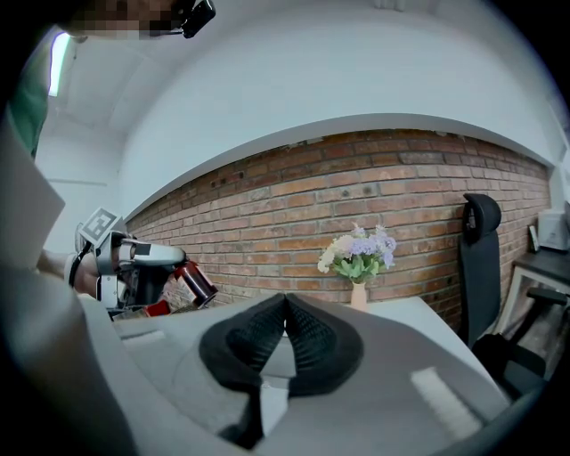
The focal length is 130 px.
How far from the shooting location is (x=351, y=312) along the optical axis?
7.3cm

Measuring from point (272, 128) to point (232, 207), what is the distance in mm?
401

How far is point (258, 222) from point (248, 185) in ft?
0.59

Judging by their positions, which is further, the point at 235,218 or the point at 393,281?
the point at 235,218

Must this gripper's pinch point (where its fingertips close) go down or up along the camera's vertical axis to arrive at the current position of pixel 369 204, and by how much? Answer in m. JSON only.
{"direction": "up", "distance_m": 0.138}

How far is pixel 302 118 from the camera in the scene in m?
0.37

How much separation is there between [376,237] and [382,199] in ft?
0.60

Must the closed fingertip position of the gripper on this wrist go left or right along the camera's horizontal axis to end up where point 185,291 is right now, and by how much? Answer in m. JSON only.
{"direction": "left", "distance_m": 0.146}

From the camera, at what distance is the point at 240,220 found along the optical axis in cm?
62.4

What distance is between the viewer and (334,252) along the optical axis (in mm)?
419

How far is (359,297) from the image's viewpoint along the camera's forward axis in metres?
0.41

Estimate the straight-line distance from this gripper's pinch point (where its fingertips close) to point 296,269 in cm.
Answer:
46.2

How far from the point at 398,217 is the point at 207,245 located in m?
0.93

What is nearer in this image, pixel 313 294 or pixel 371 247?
pixel 371 247

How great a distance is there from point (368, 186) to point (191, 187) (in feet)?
3.17

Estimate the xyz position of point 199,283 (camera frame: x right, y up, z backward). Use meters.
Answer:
(-0.129, -0.085, -0.173)

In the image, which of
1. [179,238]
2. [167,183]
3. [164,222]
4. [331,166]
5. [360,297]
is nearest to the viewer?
[360,297]

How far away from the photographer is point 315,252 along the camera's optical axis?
1.707 feet

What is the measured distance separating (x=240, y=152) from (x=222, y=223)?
0.36 meters

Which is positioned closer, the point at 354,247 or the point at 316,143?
the point at 354,247

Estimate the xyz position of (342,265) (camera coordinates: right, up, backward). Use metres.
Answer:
(0.192, -0.131, -0.423)

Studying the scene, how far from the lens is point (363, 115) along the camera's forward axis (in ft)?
1.04

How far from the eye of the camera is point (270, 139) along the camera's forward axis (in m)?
0.44

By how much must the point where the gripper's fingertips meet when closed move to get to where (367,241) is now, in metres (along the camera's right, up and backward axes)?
(0.228, 0.013, -0.223)

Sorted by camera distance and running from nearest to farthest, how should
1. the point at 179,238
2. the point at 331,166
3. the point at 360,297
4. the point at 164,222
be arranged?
the point at 360,297, the point at 331,166, the point at 179,238, the point at 164,222

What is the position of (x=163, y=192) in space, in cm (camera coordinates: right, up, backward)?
(-84.9, 23.9, -72.8)

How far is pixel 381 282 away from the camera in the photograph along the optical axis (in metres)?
0.44
